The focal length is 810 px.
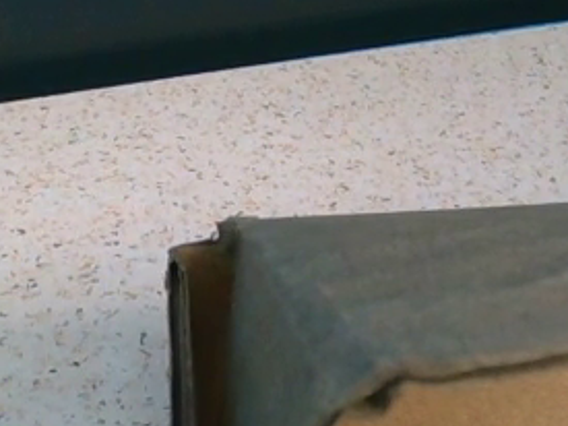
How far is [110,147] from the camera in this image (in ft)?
1.257

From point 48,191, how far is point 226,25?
0.153 m

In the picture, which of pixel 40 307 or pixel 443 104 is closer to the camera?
pixel 40 307

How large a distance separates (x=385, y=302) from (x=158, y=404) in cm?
21.3

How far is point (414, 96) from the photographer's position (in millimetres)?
432

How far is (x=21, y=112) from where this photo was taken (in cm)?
40.3

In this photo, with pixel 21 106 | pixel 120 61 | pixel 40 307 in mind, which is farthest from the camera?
pixel 120 61

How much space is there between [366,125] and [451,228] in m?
0.327

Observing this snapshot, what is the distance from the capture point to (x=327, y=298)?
7.1 centimetres

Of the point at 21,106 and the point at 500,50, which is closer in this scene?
the point at 21,106

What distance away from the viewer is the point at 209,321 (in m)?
0.092

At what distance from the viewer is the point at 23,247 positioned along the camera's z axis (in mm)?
326

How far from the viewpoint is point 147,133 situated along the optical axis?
394 mm

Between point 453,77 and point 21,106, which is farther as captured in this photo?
point 453,77

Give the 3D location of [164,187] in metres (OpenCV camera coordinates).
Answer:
(-0.054, -0.011, 0.362)

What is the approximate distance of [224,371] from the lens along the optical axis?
3.48 inches

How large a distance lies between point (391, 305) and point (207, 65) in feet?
1.336

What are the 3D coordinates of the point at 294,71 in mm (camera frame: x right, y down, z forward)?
(5, -76, 445)

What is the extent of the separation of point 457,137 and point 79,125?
0.185 m

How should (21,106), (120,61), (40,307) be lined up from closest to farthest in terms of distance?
(40,307) < (21,106) < (120,61)

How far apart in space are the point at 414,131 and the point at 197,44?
0.133m

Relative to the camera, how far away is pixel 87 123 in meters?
0.398

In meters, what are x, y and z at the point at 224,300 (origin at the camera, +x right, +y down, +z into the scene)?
(-0.007, 0.010, 0.091)
